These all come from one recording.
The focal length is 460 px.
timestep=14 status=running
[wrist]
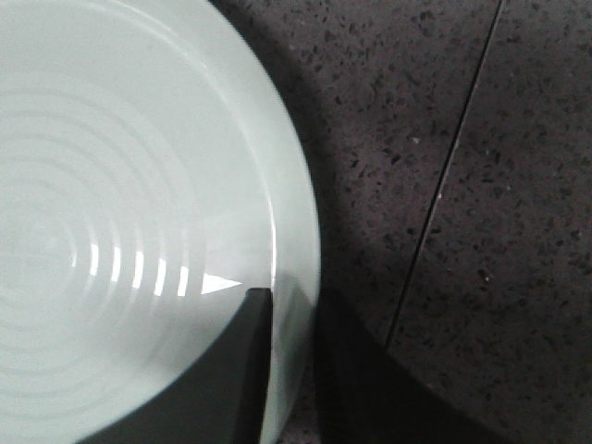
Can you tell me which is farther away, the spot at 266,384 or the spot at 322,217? The spot at 322,217
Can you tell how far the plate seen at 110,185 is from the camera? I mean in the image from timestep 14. Around 13.2 cm
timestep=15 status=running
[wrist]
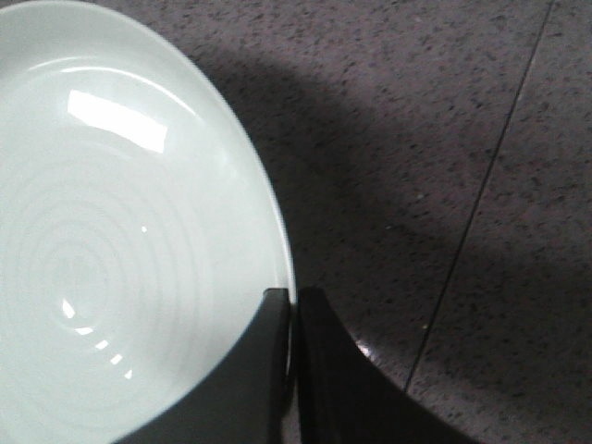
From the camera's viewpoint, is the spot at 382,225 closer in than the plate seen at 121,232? No
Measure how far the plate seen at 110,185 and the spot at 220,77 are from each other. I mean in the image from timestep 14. Around 4.4 cm
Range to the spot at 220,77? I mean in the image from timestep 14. Around 12.8 cm
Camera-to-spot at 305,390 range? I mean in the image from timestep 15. Around 8.9 cm
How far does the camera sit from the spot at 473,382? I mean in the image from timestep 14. Around 13.1 cm
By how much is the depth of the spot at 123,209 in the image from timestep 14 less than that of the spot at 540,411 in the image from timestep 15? 6.5 cm
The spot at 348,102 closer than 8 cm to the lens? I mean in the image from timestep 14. No
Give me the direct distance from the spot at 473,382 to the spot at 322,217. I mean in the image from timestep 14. Around 6.4 cm
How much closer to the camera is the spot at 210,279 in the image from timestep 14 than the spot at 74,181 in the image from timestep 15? 2.2 cm
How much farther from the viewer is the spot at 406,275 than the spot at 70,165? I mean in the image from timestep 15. Around 5.9 cm
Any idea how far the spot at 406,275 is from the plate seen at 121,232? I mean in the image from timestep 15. Around 12.7 cm
